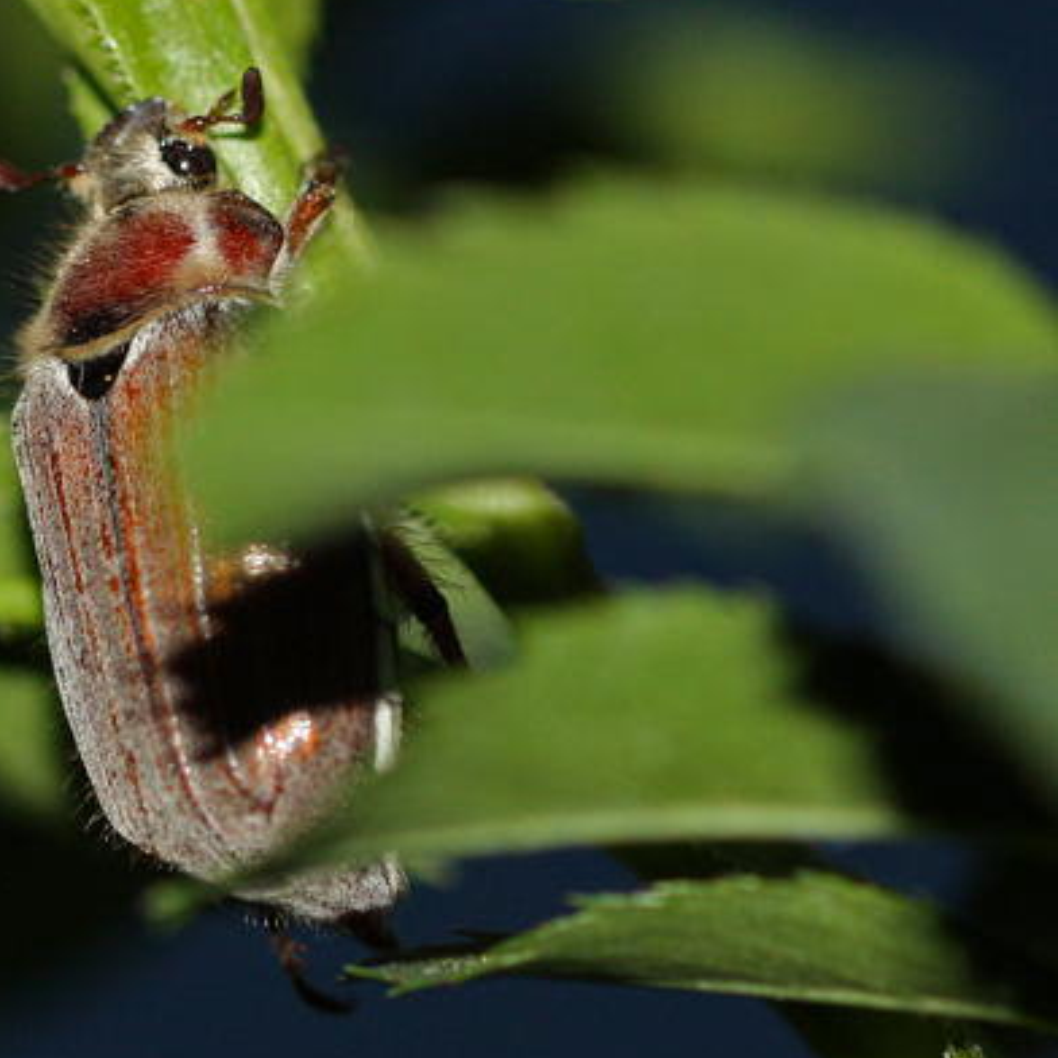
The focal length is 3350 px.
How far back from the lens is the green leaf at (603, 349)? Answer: Its depth is about 85 mm.
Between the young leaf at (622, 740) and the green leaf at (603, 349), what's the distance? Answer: Estimated: 16 mm.
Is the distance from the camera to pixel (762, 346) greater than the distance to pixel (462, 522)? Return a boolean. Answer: false
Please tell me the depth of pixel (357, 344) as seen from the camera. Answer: The depth is 83 mm.
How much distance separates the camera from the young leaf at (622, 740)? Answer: Depth: 95 mm.
